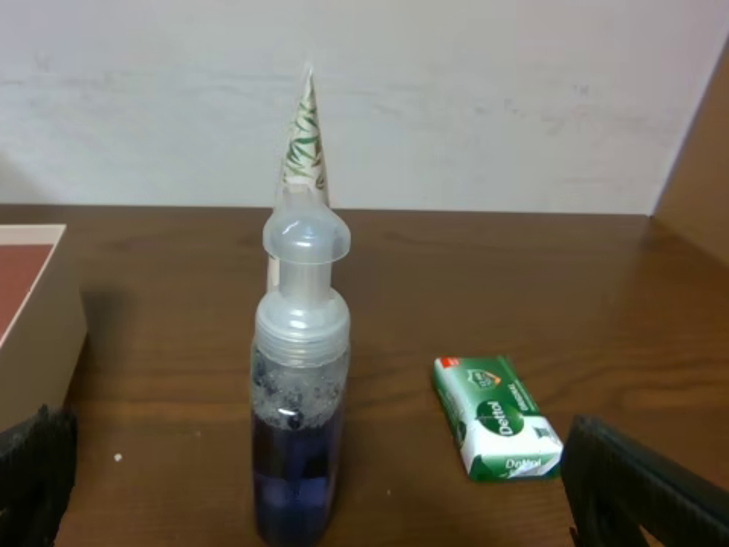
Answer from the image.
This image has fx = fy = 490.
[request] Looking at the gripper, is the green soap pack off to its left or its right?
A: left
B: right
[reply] B
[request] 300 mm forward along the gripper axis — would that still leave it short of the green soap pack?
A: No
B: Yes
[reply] A
